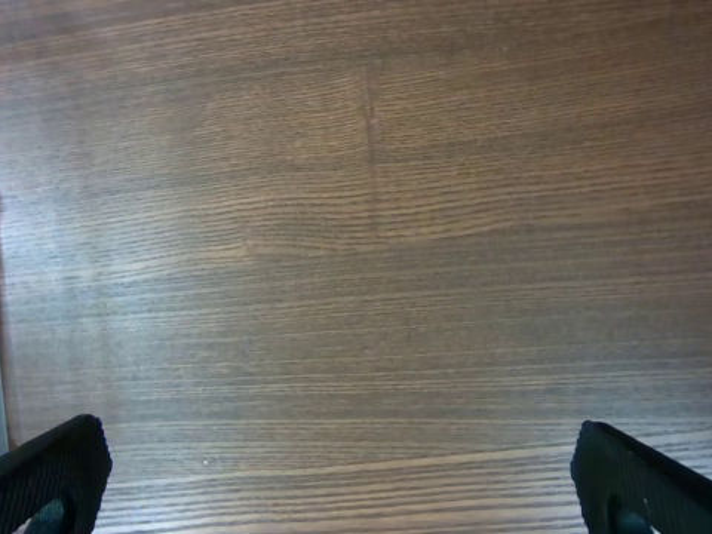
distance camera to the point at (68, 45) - 27.8 cm
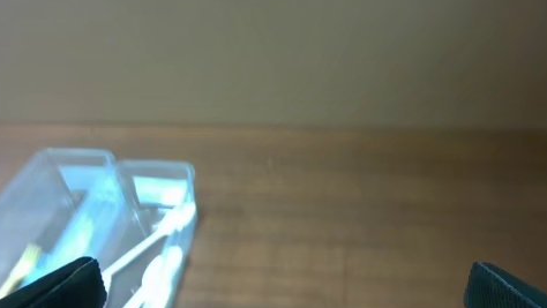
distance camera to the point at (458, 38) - 62.3 cm
